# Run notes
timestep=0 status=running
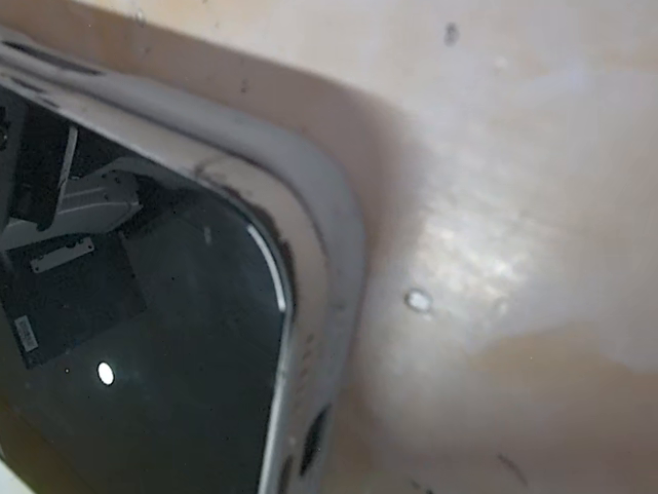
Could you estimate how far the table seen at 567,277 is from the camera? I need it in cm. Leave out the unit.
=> 7.7
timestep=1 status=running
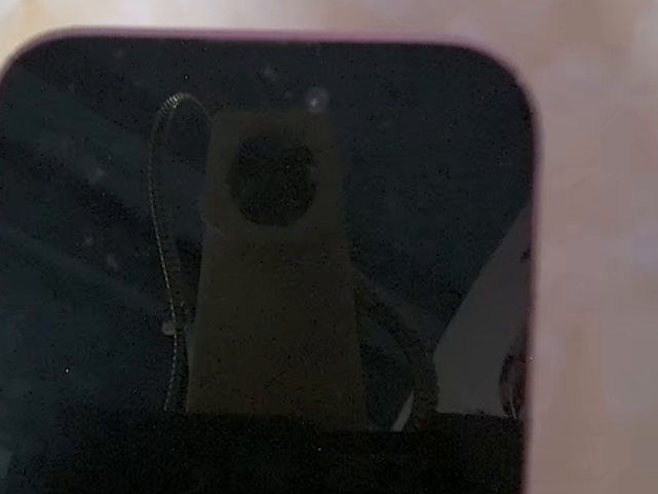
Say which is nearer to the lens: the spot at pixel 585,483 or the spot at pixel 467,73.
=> spot at pixel 467,73
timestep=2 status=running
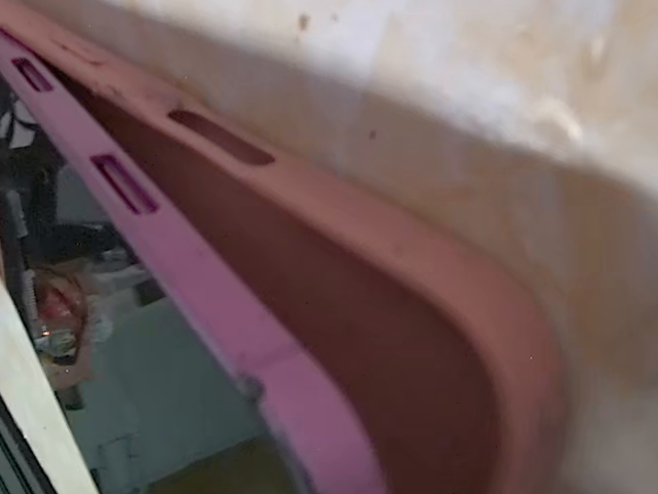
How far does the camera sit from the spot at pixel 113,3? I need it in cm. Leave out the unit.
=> 11.9
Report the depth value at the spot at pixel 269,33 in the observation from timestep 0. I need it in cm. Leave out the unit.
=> 8.6
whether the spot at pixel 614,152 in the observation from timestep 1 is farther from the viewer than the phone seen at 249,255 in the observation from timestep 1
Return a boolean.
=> true
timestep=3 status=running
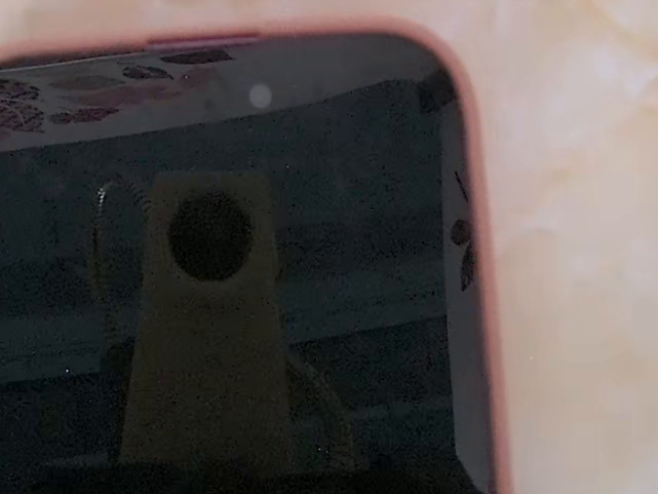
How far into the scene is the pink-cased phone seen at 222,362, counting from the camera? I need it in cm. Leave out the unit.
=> 9.1
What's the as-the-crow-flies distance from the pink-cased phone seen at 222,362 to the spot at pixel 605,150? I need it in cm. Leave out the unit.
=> 6.6
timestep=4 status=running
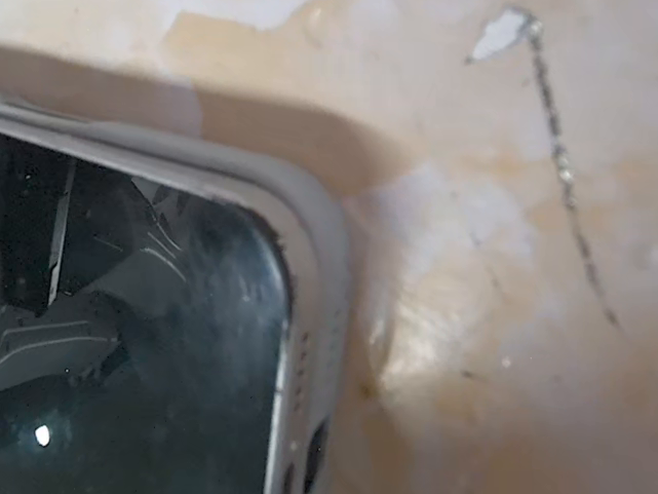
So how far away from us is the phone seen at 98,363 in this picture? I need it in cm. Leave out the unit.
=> 10.1
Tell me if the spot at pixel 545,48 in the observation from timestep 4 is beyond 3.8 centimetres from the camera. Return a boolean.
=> true
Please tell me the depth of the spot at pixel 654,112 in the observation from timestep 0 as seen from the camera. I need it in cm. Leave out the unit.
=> 6.8
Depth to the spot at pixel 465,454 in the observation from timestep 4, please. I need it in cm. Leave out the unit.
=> 9.4
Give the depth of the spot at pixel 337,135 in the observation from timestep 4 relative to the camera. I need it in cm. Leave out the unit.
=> 9.3
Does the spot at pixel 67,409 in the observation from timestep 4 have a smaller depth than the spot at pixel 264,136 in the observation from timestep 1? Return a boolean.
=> false
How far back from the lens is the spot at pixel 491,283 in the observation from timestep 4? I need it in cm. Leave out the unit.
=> 8.8
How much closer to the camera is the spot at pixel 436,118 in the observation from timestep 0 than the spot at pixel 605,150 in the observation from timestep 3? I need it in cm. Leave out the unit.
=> 3.4
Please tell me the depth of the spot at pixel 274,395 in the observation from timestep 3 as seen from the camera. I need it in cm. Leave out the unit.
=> 9.2
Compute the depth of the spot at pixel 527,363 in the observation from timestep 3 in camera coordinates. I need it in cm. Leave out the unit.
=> 11.1
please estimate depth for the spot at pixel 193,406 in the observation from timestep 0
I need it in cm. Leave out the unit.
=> 9.5
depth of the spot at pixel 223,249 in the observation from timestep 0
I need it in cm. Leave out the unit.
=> 8.4
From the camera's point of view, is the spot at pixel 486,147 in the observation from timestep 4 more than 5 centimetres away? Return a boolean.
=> true
